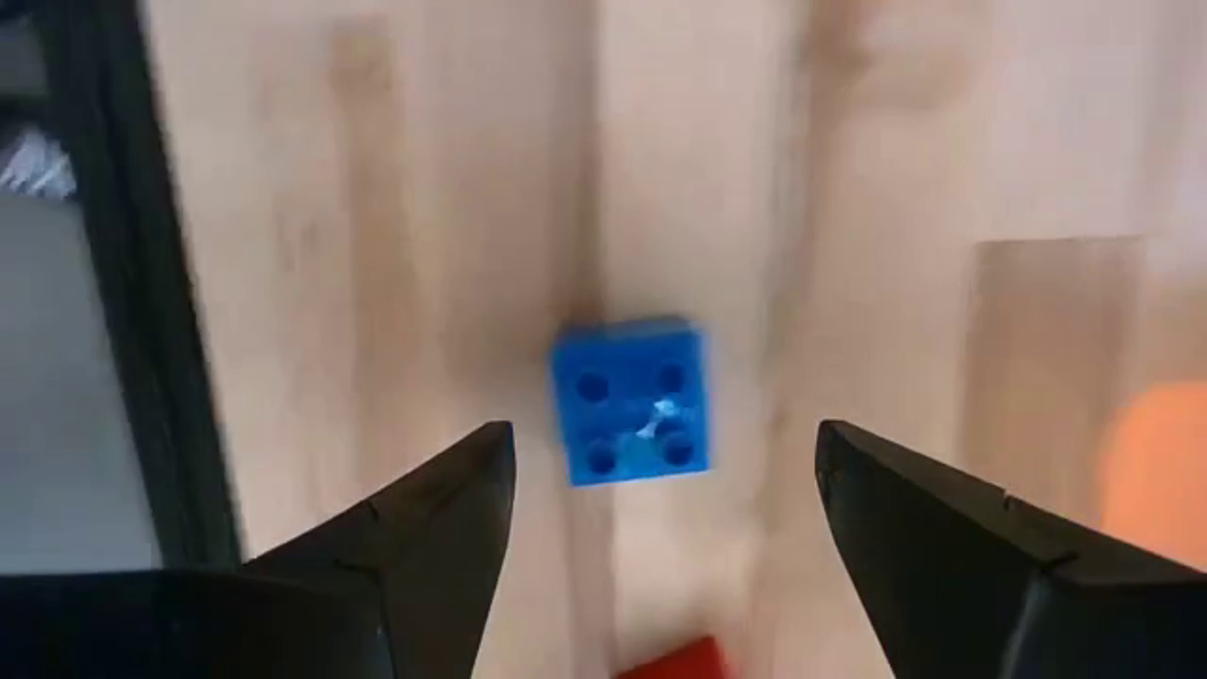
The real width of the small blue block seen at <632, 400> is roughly 3 centimeters.
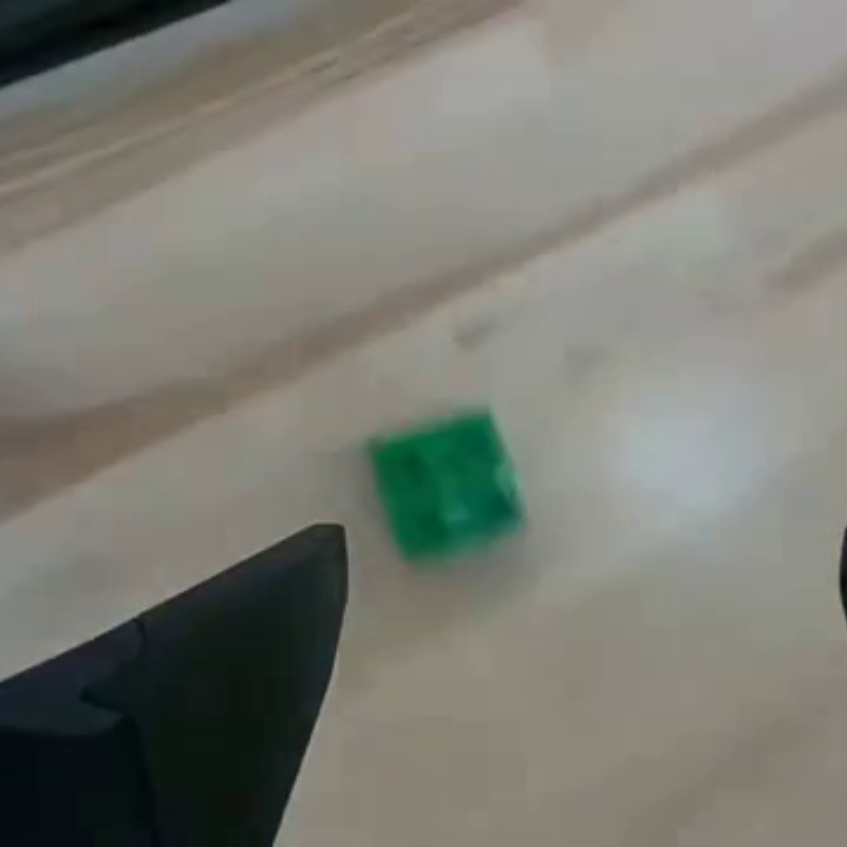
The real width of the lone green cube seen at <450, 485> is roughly 3 centimeters.
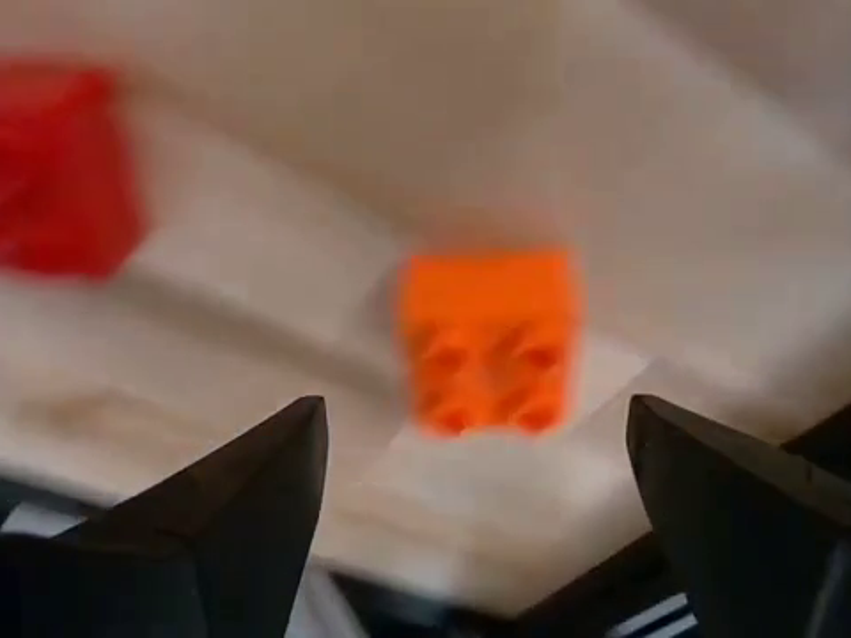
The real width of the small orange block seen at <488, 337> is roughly 3 centimeters.
